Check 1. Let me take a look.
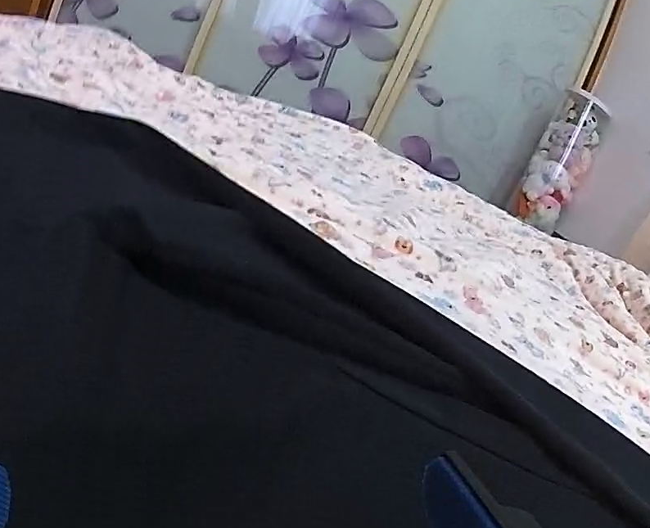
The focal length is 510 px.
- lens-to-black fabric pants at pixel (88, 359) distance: 185 millimeters
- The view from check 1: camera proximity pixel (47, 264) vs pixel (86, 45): pixel (47, 264)
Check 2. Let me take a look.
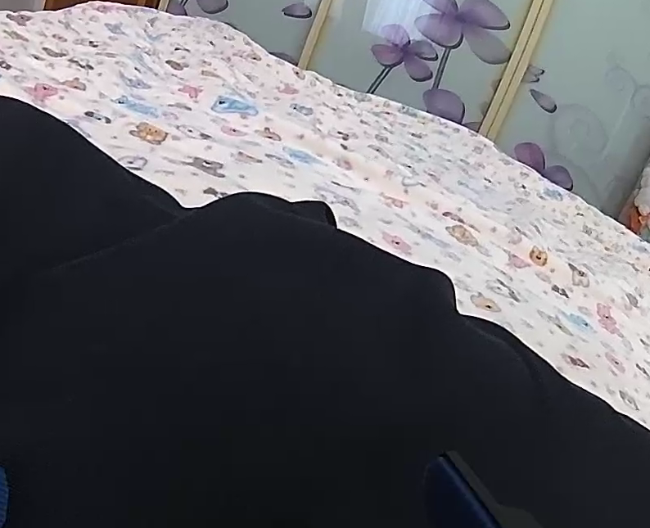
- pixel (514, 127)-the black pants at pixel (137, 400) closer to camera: the black pants at pixel (137, 400)
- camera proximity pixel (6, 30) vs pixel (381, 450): pixel (381, 450)
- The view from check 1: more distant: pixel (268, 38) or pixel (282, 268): pixel (268, 38)
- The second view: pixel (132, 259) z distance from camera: 181 millimeters
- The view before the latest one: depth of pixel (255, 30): 2124 millimeters
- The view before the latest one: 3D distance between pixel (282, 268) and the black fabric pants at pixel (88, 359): 156 millimeters
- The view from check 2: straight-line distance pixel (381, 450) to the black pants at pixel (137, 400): 77 millimeters
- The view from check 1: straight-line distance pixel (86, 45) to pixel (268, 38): 1398 millimeters
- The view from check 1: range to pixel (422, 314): 358 millimeters
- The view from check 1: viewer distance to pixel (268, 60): 2181 millimeters
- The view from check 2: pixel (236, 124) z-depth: 531 millimeters
